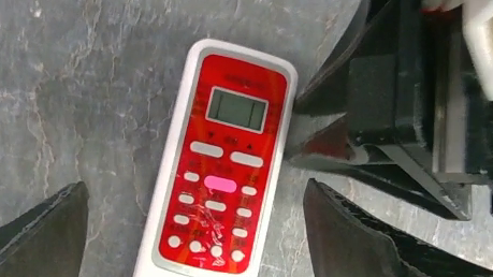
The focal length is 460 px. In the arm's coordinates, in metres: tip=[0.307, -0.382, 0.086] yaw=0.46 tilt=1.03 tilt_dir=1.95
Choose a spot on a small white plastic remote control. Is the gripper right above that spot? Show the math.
Small white plastic remote control: at (209, 213)
Spot straight below the gripper: (178, 199)
Error right in the image ~ 0.014 m
Error up in the image ~ -0.007 m
Image right, in the arm's axes = (cos(yaw), sin(yaw)) = (cos(0.46), sin(0.46)) = (0.896, 0.444)
Image up, in the arm's axes = (-sin(yaw), cos(yaw)) = (-0.444, 0.896)
Move = error right * image right + error up * image up = 0.014 * (0.896, 0.444) + (-0.007) * (-0.444, 0.896) = (0.016, 0.000) m
Target = tip + move = (0.307, -0.382) + (0.016, 0.000) = (0.323, -0.382) m
Length of the move = sqrt(0.016**2 + 0.000**2) = 0.016 m
Lined up (within 0.02 m)? 0.016 < 0.02, so yes
